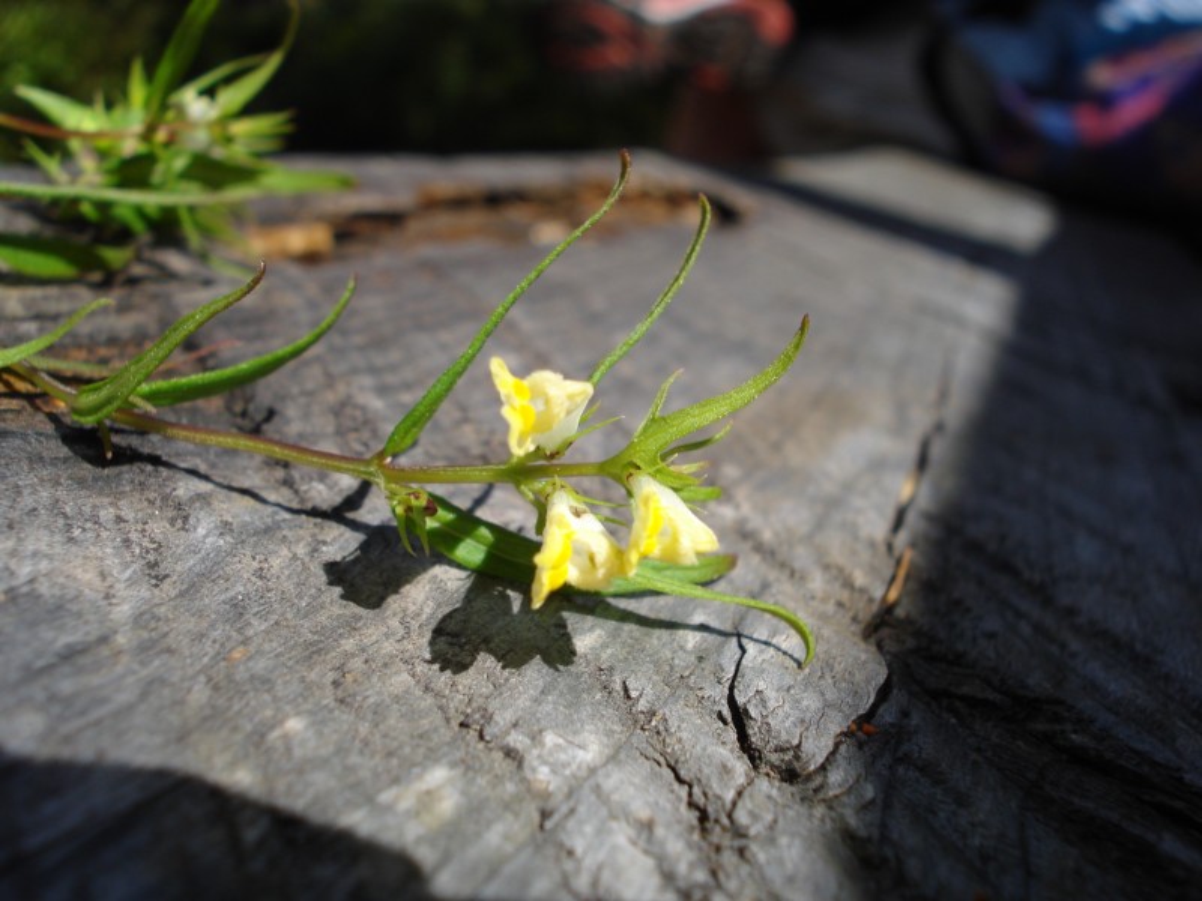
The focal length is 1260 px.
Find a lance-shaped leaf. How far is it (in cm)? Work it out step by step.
Location: (522, 551)
Edge pixels: (425, 533), (729, 569)
Apparent size = √((729 - 425)² + (569 - 533)²) = 306 px
Real size ≈ 3.2 cm
Distance from the camera = focal length · real size / apparent size = 1260 · 3.2 / 306 = 13.2 cm
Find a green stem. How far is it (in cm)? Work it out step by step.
Location: (326, 458)
Edge pixels: (15, 368), (601, 472)
Apparent size = √((601 - 15)² + (472 - 368)²) = 595 px
Real size ≈ 6.2 cm
Distance from the camera = focal length · real size / apparent size = 1260 · 6.2 / 595 = 13.1 cm
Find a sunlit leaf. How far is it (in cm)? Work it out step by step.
Location: (486, 331)
Edge pixels: (383, 454), (627, 153)
Apparent size = √((627 - 383)² + (454 - 153)²) = 387 px
Real size ≈ 3.9 cm
Distance from the camera = focal length · real size / apparent size = 1260 · 3.9 / 387 = 12.7 cm
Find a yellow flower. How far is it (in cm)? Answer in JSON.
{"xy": [573, 550], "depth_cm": 12.0}
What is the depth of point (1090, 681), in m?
0.147
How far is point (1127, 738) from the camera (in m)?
0.137
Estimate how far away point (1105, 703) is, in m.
0.143
